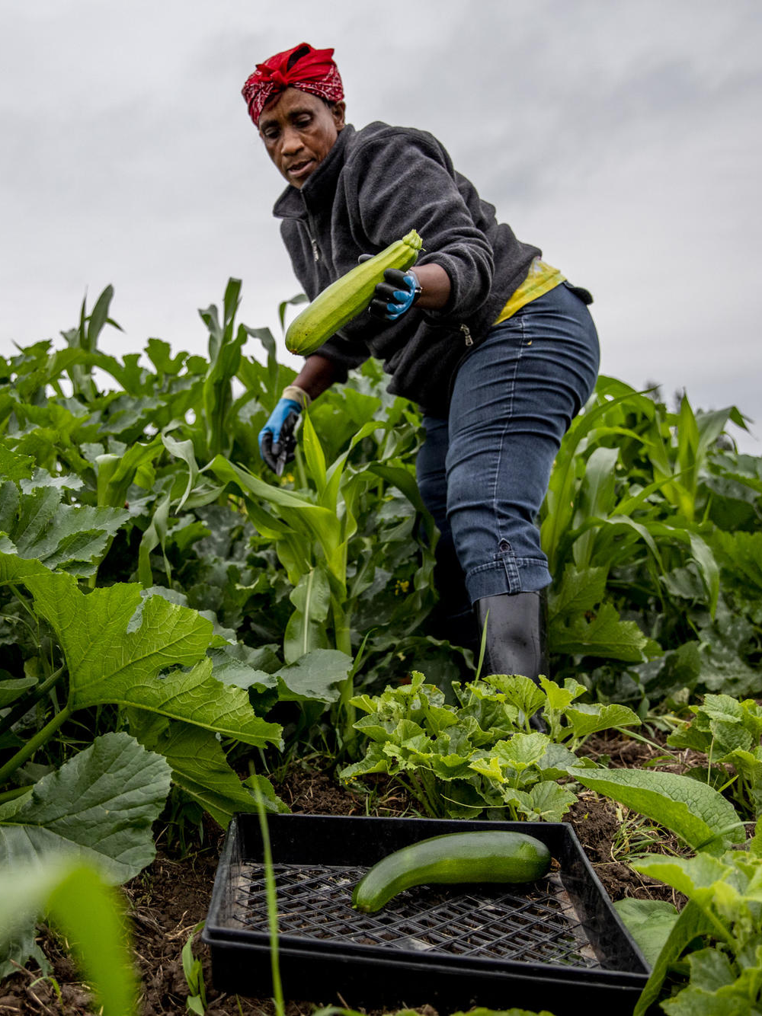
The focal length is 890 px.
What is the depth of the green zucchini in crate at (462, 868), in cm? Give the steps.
Endpoints: (353, 889), (549, 851)
True span: about 28.7 cm
Apparent span = sqrt((549 - 353)^2 + (889 - 851)^2) = 200 px
Distance from the camera = focal length * true span / apparent span = 890 * 28.7 / 200 = 127.7 cm
